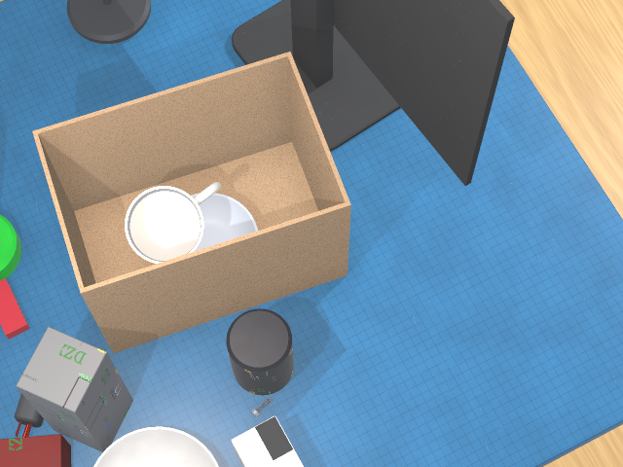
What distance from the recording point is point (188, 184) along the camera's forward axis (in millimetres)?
1589

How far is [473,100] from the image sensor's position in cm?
127.5

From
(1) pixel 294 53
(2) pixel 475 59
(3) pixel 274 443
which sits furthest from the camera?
(1) pixel 294 53

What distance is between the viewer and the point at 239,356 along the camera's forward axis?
139.2cm

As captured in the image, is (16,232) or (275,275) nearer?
(275,275)

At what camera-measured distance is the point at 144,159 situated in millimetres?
1515

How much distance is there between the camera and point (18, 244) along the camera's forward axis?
1538 millimetres

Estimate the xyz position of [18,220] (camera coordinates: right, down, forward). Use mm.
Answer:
(-369, -17, 1575)

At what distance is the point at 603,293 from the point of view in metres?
1.53

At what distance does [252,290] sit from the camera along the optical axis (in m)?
1.48

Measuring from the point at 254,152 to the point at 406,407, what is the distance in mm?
380

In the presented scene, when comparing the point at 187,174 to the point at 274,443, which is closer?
the point at 274,443

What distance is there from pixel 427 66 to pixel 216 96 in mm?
257

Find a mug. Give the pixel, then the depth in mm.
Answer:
(165, 222), 1517 mm

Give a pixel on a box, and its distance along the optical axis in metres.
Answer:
(76, 389), 1.286 metres

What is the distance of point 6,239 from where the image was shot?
5.013 ft

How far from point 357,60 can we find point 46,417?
0.61m

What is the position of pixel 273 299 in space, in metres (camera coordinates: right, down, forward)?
(-0.047, 0.080, 1.529)

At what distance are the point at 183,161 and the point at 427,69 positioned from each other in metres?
0.37
